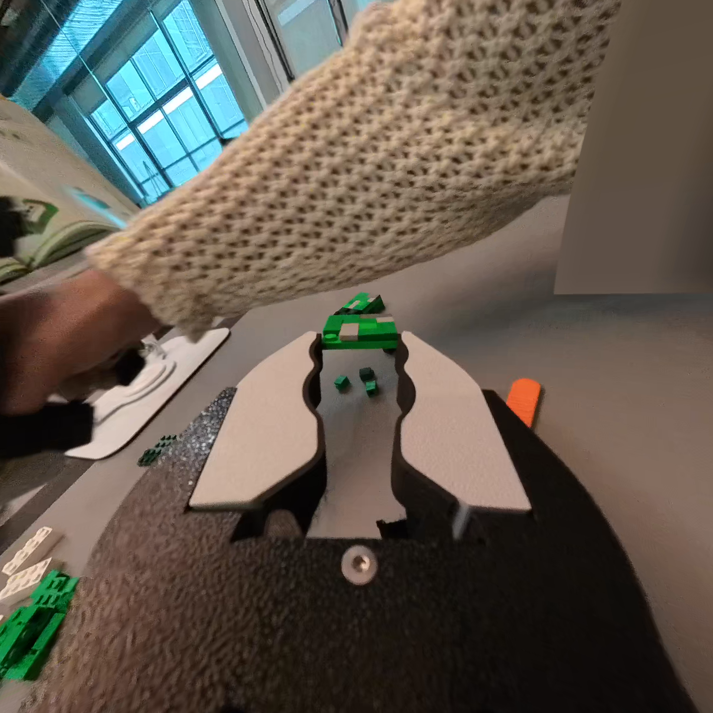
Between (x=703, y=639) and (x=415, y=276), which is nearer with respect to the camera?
(x=703, y=639)

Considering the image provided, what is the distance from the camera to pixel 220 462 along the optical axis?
0.232 feet

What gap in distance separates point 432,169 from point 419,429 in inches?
5.47

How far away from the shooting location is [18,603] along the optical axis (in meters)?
0.209

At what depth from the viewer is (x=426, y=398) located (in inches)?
3.54

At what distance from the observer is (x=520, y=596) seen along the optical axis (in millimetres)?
46

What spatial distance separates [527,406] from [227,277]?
0.613 feet

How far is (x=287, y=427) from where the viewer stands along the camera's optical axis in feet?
0.261

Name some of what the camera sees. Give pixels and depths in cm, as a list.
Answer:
- book stand [154,389]: 38.6 cm
- cream knit sleeve [366,173]: 15.7 cm
- green plate assembly [360,332]: 12.6 cm
- grey tabletop [578,386]: 18.1 cm

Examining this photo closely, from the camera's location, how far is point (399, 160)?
6.08 inches

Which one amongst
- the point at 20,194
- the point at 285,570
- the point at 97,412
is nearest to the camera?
the point at 285,570

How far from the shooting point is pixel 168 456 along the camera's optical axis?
0.072m

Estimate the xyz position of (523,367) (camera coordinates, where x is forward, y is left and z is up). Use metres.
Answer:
(0.207, -0.115, -0.008)

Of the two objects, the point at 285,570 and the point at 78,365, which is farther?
the point at 78,365

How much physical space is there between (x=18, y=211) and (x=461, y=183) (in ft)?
1.308

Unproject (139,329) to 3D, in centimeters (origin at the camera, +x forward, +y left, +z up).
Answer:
(17.0, 12.3, 1.5)

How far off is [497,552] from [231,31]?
197.38 inches

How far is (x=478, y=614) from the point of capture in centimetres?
4.4
